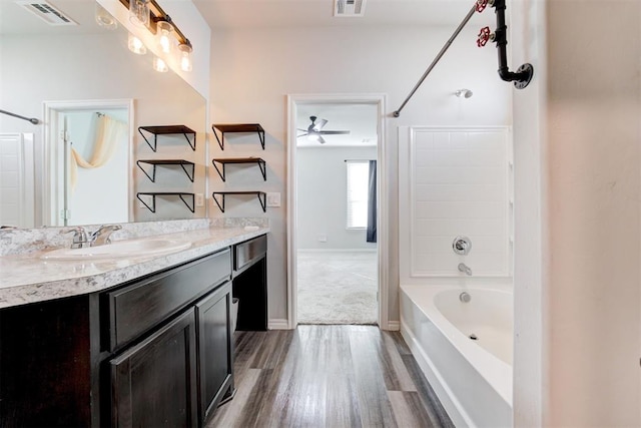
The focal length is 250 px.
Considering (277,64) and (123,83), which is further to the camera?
(277,64)

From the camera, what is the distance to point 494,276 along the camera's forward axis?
2.10 meters

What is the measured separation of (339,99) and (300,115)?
1.77 metres

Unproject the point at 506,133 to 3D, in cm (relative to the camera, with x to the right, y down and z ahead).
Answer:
(154, -67, 211)

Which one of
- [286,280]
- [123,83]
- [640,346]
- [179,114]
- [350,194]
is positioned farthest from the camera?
[350,194]

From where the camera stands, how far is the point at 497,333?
1.89m

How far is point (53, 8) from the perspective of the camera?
1.04 metres

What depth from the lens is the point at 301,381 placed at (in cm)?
149

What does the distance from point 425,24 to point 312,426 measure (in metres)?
2.85

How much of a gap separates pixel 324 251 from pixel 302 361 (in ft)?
13.4

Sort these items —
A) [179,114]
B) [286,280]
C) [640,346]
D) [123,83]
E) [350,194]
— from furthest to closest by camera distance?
[350,194] → [286,280] → [179,114] → [123,83] → [640,346]

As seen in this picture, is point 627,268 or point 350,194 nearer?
point 627,268

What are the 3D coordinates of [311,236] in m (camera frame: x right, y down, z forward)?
(-0.19, 0.50, 5.82)

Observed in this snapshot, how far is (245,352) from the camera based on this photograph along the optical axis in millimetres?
1812

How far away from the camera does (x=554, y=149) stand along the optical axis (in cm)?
61

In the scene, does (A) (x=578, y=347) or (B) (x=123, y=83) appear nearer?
(A) (x=578, y=347)

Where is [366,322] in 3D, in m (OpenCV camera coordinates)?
(0.40, 0.95, 2.24)

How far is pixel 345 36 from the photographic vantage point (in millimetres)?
2127

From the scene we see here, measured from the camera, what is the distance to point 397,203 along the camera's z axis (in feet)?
6.97

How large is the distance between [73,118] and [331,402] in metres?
1.82

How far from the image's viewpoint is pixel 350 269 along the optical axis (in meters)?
4.32

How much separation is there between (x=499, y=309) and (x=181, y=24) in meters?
3.12

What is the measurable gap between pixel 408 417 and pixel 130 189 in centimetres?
190
